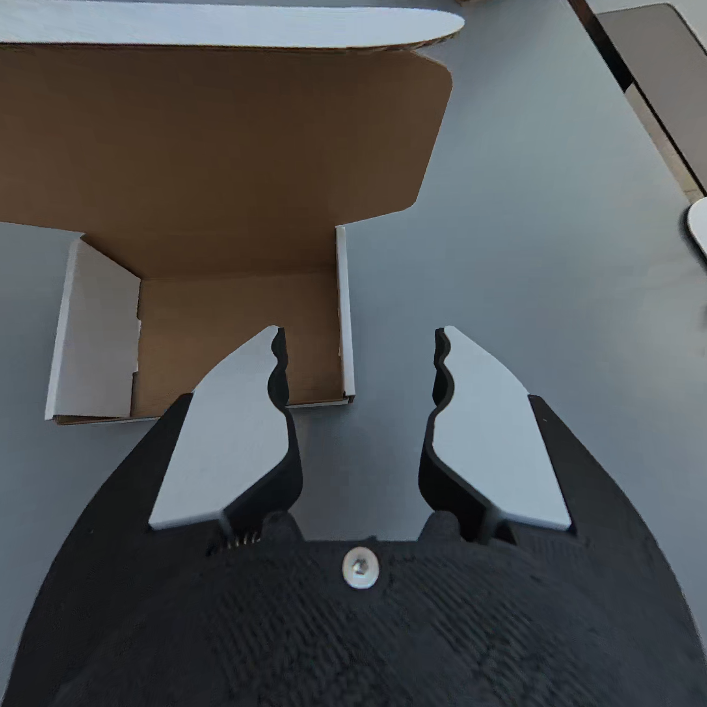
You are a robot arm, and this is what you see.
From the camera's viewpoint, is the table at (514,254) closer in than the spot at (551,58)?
Yes
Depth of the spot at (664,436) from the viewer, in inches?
8.7 inches
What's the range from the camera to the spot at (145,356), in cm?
22.5 centimetres
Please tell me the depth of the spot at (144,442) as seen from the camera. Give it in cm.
7.7 centimetres
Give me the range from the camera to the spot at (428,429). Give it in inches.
3.2 inches
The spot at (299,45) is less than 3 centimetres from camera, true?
No
